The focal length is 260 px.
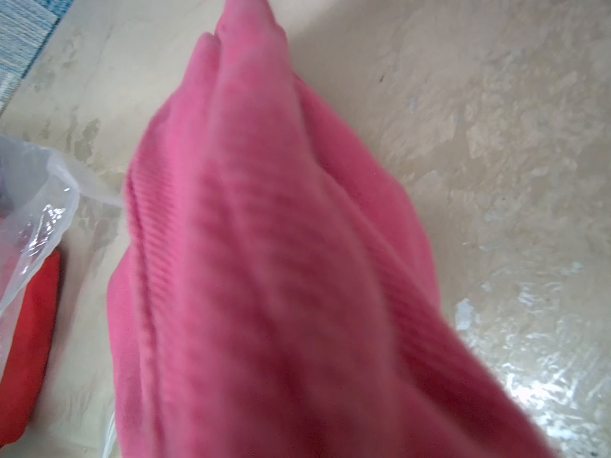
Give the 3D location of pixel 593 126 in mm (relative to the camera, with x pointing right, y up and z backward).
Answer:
(138, 46, -120)

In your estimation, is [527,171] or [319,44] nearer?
[527,171]

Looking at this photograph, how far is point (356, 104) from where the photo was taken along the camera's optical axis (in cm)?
17.1

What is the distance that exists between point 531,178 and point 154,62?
333mm

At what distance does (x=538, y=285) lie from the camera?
0.411 ft

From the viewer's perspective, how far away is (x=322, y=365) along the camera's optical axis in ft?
0.214

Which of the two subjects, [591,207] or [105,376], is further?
[105,376]

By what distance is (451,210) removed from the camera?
0.144 m

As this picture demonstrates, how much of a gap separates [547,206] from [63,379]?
48.7 centimetres

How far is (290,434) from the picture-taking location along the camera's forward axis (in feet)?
0.204

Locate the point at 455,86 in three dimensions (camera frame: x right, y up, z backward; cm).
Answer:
(8.7, 7.7, -14.6)

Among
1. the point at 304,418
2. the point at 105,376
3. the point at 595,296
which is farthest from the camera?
the point at 105,376

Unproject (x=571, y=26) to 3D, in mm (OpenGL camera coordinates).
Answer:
(134, 95, -125)

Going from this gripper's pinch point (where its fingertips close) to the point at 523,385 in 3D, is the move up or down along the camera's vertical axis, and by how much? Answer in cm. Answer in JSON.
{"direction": "down", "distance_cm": 2.2}

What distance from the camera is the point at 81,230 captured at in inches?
12.43

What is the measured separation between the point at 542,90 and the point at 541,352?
12.3 centimetres

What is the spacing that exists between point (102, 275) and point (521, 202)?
37.7 cm

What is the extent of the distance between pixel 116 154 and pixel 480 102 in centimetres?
34.1

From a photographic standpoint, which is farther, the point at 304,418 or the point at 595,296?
the point at 595,296

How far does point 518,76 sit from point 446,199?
0.226 ft

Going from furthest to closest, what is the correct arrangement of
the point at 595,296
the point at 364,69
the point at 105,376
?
the point at 105,376 > the point at 364,69 > the point at 595,296

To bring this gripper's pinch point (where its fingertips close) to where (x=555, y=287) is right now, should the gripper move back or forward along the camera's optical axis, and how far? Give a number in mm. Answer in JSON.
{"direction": "forward", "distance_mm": 27}

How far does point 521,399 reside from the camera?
12.6 cm

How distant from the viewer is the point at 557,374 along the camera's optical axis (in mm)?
120

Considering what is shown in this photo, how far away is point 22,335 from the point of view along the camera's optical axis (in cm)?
30.3

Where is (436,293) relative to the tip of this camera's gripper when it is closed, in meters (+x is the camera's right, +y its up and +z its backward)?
(0.070, 0.017, -0.047)

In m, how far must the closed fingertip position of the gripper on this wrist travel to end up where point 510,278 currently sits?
0.112
